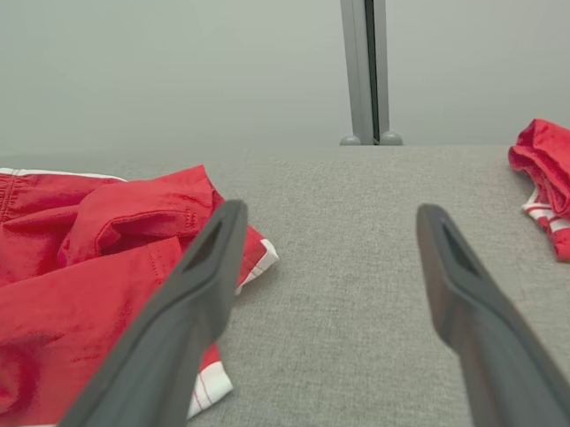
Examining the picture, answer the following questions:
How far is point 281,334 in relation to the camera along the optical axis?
244 mm

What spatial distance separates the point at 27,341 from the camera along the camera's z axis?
0.697 ft

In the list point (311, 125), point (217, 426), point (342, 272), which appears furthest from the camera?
point (311, 125)

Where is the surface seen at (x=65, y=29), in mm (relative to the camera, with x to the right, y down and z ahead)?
(-385, -325, 784)

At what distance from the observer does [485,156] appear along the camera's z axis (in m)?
0.386

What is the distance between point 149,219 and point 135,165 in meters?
0.246

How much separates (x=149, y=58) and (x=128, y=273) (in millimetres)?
623

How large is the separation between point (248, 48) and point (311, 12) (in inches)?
4.81

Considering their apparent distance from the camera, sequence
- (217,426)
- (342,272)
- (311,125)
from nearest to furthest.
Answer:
1. (217,426)
2. (342,272)
3. (311,125)

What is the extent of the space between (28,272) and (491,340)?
0.927 ft

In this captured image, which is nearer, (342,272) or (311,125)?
(342,272)

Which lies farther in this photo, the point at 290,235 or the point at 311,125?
the point at 311,125

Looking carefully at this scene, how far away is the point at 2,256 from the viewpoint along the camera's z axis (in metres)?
0.282

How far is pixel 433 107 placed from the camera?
2.196 ft

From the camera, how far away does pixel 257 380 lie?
225 millimetres

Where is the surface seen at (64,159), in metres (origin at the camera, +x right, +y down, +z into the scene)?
(-0.265, -0.066, 0.549)

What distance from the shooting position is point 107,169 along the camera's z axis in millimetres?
489

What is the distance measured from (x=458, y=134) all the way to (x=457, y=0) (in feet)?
0.687

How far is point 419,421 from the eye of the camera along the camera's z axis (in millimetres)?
191

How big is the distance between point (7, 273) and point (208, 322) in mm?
248

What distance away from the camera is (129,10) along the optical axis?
2.378 feet

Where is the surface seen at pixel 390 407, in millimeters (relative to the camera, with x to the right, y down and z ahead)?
(49, 90, 199)
